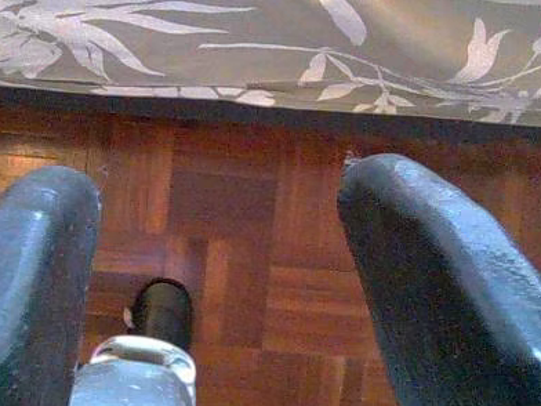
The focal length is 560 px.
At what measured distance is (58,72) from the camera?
43.6 cm

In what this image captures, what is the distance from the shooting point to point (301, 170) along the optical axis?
2.238 ft

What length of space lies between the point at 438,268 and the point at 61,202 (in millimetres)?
51

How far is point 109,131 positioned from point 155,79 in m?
0.223

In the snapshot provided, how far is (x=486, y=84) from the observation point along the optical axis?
1.459ft

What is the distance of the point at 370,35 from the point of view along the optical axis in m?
0.377

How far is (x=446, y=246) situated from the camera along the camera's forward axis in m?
0.070

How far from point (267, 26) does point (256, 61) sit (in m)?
0.052

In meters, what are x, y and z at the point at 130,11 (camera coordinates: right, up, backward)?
(-0.091, 0.123, -0.355)

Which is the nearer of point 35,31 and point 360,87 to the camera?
point 35,31

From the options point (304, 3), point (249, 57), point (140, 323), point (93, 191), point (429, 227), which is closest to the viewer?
point (429, 227)

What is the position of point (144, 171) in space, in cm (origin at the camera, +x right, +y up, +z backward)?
(-15.5, 3.7, -66.4)

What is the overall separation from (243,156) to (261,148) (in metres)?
0.024

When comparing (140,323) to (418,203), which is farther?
(140,323)

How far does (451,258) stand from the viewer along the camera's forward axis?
2.69 inches

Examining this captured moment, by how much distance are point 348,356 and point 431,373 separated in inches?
25.41

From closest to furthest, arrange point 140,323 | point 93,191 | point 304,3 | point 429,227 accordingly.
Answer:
point 429,227 < point 93,191 < point 304,3 < point 140,323

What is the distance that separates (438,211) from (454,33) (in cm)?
33.3

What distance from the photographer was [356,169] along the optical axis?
0.336ft

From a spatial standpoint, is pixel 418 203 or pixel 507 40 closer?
pixel 418 203

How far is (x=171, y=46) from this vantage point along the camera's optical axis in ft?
1.318

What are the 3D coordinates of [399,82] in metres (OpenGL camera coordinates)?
(0.100, 0.095, -0.451)

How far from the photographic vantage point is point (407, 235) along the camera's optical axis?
7.9 cm
